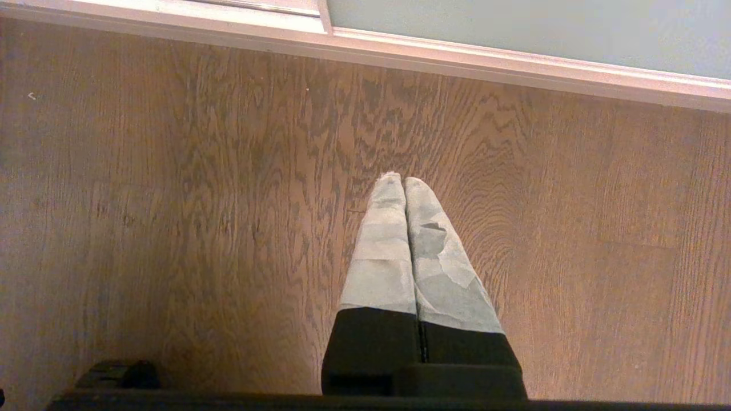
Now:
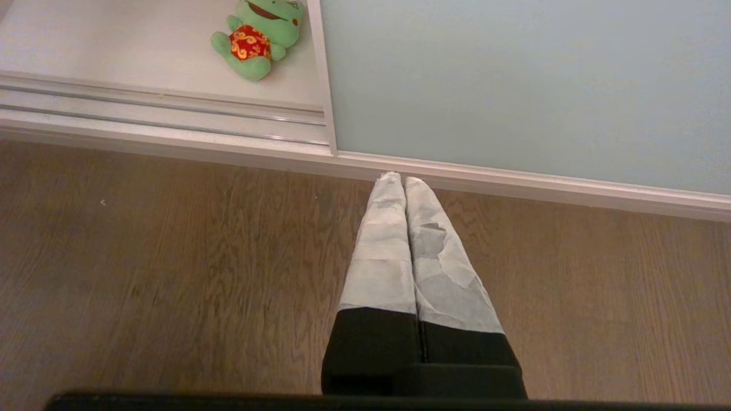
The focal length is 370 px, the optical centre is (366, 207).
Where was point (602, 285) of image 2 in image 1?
[653, 206]
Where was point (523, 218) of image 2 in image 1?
[575, 120]
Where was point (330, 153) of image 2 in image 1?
[323, 29]
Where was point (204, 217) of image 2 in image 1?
[167, 117]
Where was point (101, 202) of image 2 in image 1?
[30, 95]
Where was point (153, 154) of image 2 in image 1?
[82, 25]
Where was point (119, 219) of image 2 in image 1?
[60, 119]
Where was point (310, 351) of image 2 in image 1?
[309, 275]
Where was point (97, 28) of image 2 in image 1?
out of view
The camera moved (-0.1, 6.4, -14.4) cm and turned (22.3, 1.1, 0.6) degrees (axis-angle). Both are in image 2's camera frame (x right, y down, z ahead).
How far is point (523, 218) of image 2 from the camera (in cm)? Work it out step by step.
Match in image 1: (575, 120)
Lens distortion: small
Without the rotation = (575, 120) rotated by (-22.3, -1.1, -0.6) degrees = (562, 264)
Shift in y = 264 - 218 = 46 px
Pixels from centre = 264 - 207 = 57 px
Depth = (focal length × move down - pixels from centre × move ahead) / shift = (370 × 6.4 - 57 × (-14.4)) / 46 = (2368 - (-820.8)) / 46 = 3188.8 / 46 = 69.3 cm
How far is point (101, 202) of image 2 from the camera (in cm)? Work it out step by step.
Match in image 1: (30, 95)
Lens distortion: small
Without the rotation = (30, 95) rotated by (-22.3, -1.1, -0.6) degrees = (29, 245)
Shift in x = 29 - 101 = -72 px
Pixels from centre = 29 - 366 = -337 px
Depth = (focal length × move right - pixels from centre × move ahead) / shift = (370 × (-0.1) - (-337) × (-14.4)) / (-72) = (-37 - 4852.8) / (-72) = -4889.8 / (-72) = 67.9 cm
